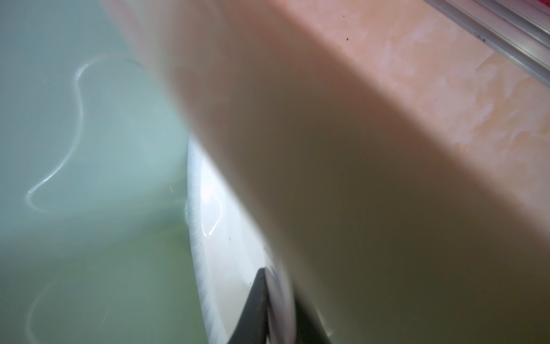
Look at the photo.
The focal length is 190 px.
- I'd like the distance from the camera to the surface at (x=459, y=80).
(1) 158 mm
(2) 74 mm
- 1
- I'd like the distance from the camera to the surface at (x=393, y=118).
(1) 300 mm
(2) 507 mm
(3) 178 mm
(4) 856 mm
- 3
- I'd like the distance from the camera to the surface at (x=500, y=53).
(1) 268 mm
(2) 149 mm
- 2
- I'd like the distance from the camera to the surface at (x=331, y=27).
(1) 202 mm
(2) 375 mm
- 1
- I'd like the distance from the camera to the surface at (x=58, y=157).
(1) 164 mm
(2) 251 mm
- 1
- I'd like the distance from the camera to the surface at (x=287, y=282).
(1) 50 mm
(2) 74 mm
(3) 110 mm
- 2
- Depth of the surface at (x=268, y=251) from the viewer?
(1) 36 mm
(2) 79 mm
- 2
